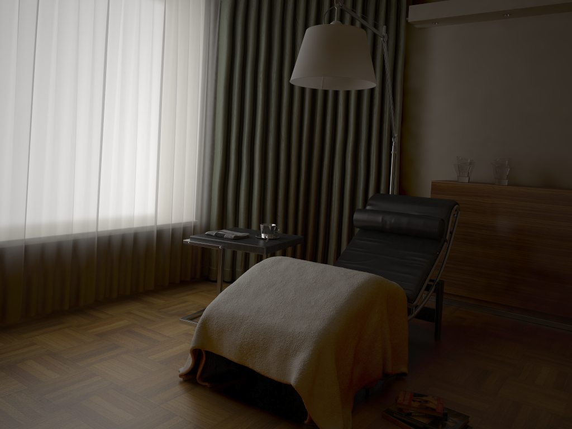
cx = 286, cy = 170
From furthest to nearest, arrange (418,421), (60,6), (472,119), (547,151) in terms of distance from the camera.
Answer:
(472,119) → (547,151) → (60,6) → (418,421)

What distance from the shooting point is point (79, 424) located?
181cm

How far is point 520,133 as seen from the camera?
3.74 m

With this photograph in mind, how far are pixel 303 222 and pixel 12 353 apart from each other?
2.22m

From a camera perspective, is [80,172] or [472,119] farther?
[472,119]

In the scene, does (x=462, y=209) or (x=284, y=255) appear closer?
(x=462, y=209)

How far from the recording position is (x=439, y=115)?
4095 mm

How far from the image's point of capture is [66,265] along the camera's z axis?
2.93 m

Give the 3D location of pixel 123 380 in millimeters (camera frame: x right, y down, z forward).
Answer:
(-715, 925, 2173)

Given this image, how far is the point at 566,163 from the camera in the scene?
3560mm

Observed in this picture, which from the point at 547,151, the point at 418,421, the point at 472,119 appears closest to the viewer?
the point at 418,421

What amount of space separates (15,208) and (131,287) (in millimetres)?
1014

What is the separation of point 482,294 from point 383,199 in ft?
3.30

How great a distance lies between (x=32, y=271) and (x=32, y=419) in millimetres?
1138

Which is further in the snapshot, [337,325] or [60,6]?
[60,6]

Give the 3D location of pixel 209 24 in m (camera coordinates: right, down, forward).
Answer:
(-0.59, -1.11, 3.79)

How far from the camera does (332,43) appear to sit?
239 cm

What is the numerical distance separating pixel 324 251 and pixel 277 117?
118 cm

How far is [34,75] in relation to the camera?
276 cm

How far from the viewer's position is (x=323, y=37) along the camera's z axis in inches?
94.8

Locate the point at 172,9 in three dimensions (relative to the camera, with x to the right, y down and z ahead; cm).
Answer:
(-80, -113, 349)

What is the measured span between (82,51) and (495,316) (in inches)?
126

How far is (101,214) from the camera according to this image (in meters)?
3.15
